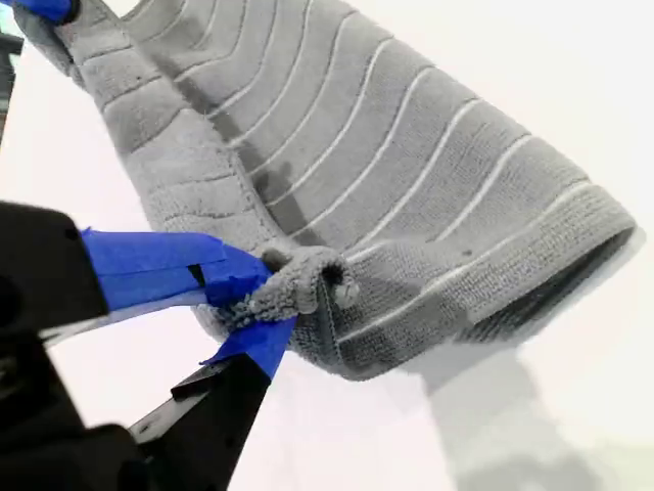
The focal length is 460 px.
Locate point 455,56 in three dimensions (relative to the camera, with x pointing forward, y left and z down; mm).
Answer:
(192, -52, -78)

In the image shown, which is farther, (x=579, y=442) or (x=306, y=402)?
(x=306, y=402)

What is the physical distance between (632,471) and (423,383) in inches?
2.87

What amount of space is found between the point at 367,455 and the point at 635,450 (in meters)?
0.098

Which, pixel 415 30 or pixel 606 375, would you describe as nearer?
pixel 606 375

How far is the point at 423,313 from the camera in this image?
0.456 feet

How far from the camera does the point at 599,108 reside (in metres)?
0.155

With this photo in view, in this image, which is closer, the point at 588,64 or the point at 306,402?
the point at 588,64

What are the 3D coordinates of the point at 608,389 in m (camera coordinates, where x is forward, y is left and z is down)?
(0.157, -0.094, 0.049)

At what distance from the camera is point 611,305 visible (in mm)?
156

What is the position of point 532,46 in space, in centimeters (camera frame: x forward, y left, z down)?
(16.9, -7.4, -7.2)

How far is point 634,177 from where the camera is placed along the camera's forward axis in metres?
0.149

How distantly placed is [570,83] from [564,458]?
0.130 metres

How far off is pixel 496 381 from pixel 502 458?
2.8 cm

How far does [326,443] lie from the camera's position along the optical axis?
208mm

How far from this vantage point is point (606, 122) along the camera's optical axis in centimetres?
15.3

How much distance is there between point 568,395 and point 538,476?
3.0 cm

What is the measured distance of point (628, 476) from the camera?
14.9 centimetres

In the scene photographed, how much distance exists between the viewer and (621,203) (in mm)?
152

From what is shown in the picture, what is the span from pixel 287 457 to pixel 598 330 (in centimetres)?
14.6

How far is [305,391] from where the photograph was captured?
8.53 inches
